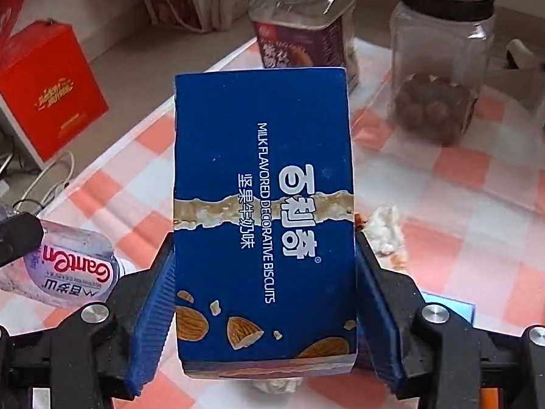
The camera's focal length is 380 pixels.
If one arm comes in from the left edge of the photo and another from the right, which arm is nearer to the bottle @ (70, 275), left or right? Left.
If a marble started at the bottle @ (70, 275) and rolled straight toward the right edge of the photo, would it cross the photo's centre line? Yes.
